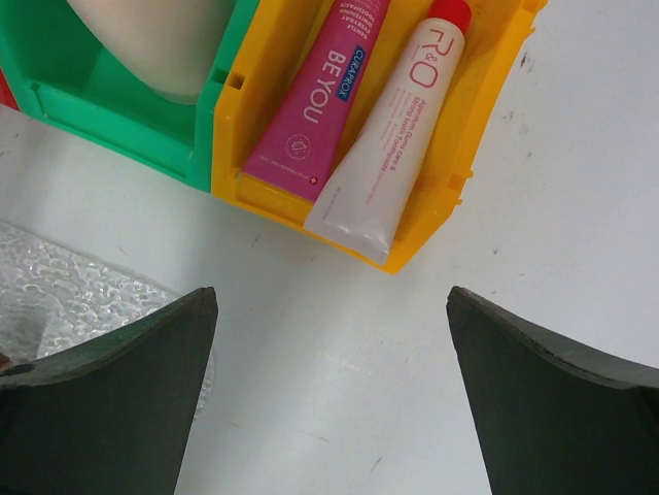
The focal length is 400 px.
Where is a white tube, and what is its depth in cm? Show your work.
Pixel: (355, 213)
Endpoints: (343, 246), (448, 22)
Size in the image = √((448 - 343)² + (246 - 22)²) = 247 px
Physical size ≈ 14.0 cm
Distance = focal length × physical size / size in the image = 400 × 14.0 / 247 = 22.7 cm
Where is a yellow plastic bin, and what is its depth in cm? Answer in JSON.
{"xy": [284, 28], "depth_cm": 19.8}
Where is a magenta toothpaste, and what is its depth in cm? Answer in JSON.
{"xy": [291, 159], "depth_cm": 21.8}
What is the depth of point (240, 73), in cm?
18.4
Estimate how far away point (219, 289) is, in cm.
27.3
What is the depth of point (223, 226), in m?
0.27
